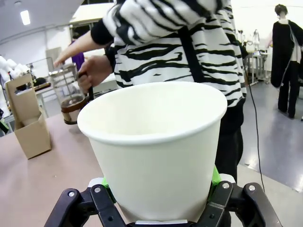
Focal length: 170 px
**Question:** Distance of the dark drink at <72, 105> from the lens, in m?
**Answer:** about 0.49 meters

**Question:** Distance of pixel <10, 147> from the lens, in m?
**Answer:** about 0.48 meters

**Question:** Distance of pixel <294, 128> from the lens, in m?
**Answer:** about 1.75 meters

